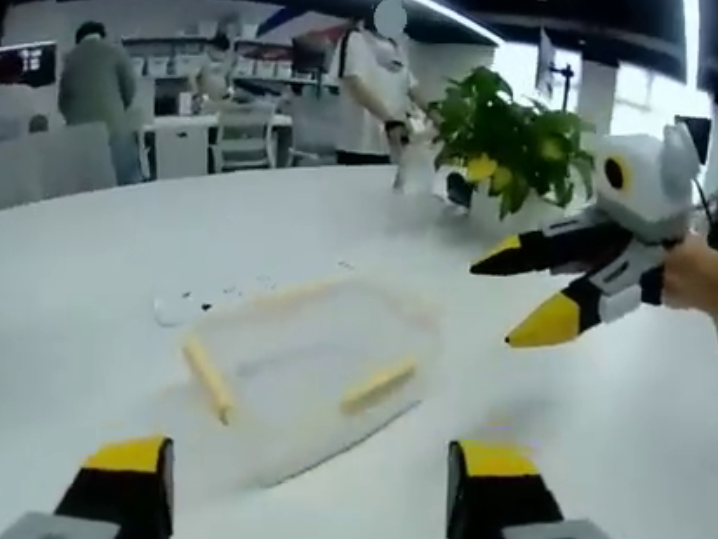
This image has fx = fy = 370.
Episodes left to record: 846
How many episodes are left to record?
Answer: There are 846 episodes left to record.
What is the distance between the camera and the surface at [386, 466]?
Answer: 237 millimetres
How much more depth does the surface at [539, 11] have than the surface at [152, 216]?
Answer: 2796 millimetres
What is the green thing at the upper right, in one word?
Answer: Plant
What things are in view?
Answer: A white table, a clear plastic container or bag with yellow strips, a leafy plant, black and yellow grippers, chairs, shelves and a few people are in view.
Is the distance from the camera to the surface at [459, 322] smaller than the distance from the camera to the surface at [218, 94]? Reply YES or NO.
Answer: YES
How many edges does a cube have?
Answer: Twelve edges
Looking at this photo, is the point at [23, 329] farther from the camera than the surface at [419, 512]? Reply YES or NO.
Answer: YES
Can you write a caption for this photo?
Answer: A gripper's view of a clear, yellow-edged item on a white table in a busy office.
